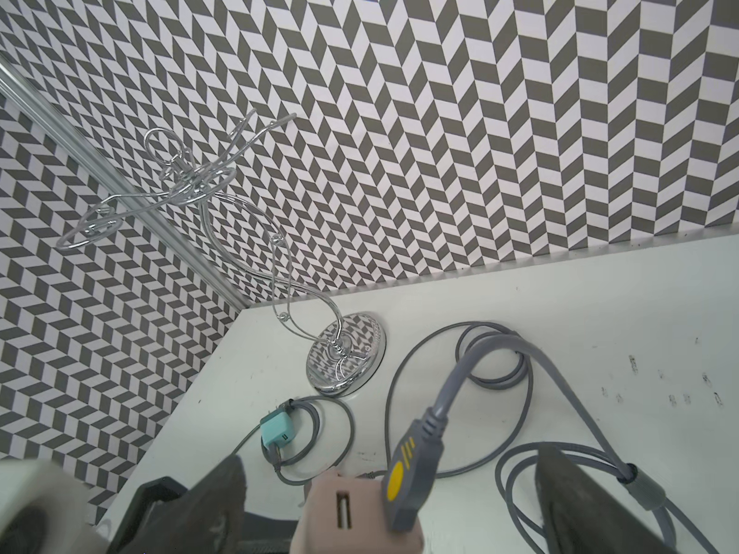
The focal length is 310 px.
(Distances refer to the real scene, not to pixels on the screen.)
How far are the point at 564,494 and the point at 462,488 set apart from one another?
295 millimetres

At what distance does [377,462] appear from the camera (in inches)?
14.31

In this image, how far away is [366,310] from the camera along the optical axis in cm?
55.4

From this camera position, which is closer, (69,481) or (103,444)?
(69,481)

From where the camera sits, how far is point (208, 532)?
6.7 centimetres

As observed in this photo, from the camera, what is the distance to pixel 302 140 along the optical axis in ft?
1.476

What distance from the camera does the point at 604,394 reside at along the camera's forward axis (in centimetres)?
31.6

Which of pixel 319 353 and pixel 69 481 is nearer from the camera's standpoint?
pixel 69 481

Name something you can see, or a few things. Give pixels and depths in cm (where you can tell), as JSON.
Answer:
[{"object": "teal charger", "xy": [280, 429], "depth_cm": 43.2}, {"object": "chrome wire stand", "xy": [343, 357]}, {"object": "pink charger block", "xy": [350, 515]}]

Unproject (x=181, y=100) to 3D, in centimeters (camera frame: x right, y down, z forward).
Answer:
(-28.3, -24.7, 46.7)

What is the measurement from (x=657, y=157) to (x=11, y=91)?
3.114 ft

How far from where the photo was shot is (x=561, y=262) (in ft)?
1.491

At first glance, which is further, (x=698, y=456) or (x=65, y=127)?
(x=65, y=127)

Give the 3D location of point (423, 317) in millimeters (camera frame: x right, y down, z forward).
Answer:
(85, 60, 486)

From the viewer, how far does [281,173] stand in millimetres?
501

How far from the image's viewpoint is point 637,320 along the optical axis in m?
0.354

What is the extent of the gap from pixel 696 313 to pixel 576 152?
0.203 m

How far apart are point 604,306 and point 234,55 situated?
54.5cm
